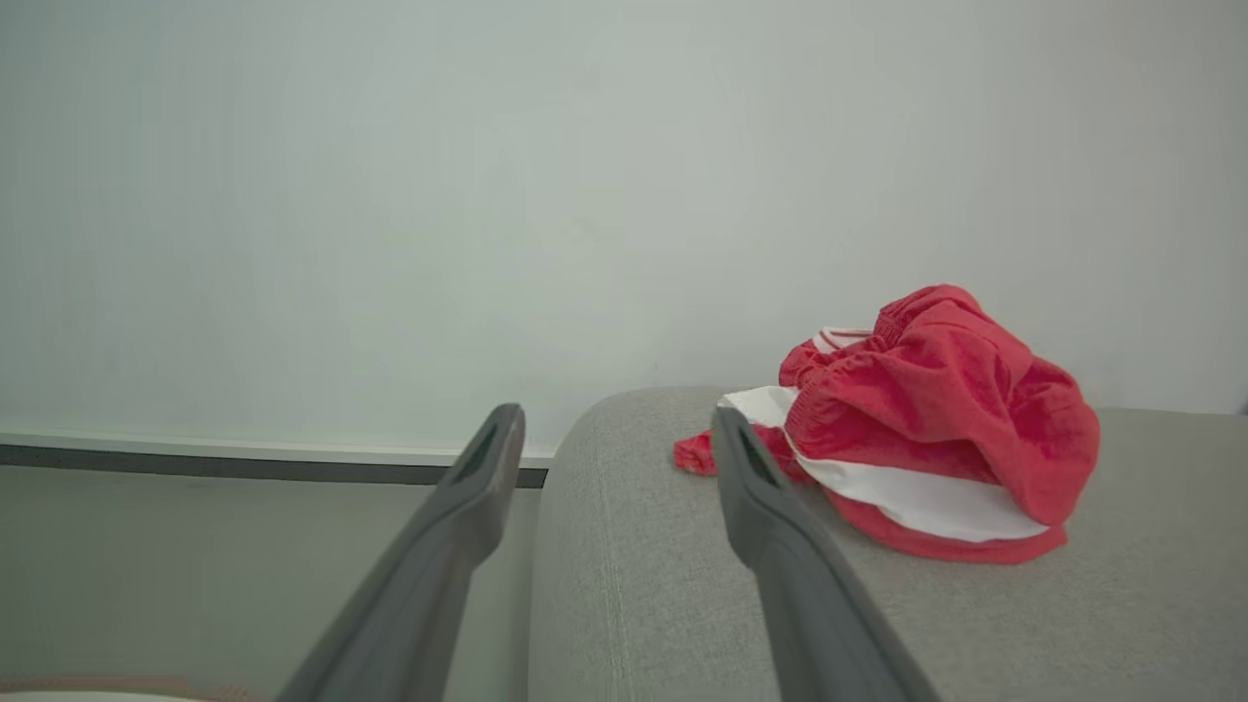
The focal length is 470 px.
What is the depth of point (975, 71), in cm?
55.4
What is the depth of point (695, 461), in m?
0.331
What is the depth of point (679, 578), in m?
0.268
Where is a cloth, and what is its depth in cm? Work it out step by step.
Location: (938, 427)
Edges: (851, 522), (1006, 330)
Span in pixels = sqrt((1006 - 851)^2 + (522 - 330)^2) = 247 px
Actual span: about 12.8 cm
Distance from the camera = focal length * actual span / span in pixels = 470 * 12.8 / 247 = 24.4 cm
